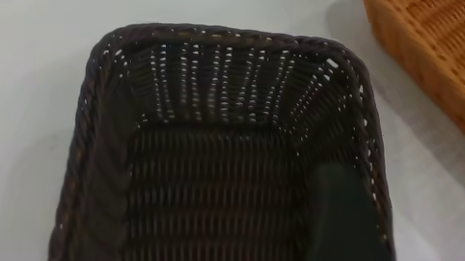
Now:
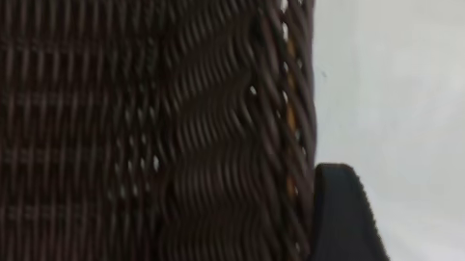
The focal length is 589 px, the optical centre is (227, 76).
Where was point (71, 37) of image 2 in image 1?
[246, 181]
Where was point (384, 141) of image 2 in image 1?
[429, 241]
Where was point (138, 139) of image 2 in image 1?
[287, 236]
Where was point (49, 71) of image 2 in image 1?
[236, 200]
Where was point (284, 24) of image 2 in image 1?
[370, 160]
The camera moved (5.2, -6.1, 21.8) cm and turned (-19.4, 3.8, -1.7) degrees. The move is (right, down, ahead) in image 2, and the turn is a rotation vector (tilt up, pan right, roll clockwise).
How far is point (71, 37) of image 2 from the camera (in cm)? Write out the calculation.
In image 1: (246, 181)
Lens distortion: small
Without the rotation = (246, 181) rotated by (19.4, -3.8, 1.7) degrees = (206, -20)
Parallax in x = 206 - 71 = 135 px
Pixels from centre = 206 - 227 = -21 px
Depth = (focal length * move right - pixels from centre * move ahead) / parallax = (589 * 5.2 - (-21) * 21.8) / 135 = (3062.8 - (-457.8)) / 135 = 3520.6 / 135 = 26.1 cm
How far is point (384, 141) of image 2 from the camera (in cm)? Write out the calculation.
In image 1: (429, 241)
Lens distortion: small
Without the rotation = (429, 241) rotated by (19.4, -3.8, 1.7) degrees = (378, 41)
Parallax in y = 41 - 141 = -100 px
Pixels from centre = 41 - 76 = -35 px
Depth = (focal length * move down - pixels from centre * move ahead) / parallax = (589 * (-6.1) - (-35) * 21.8) / (-100) = (-3592.9 - (-763)) / (-100) = -2829.9 / (-100) = 28.3 cm
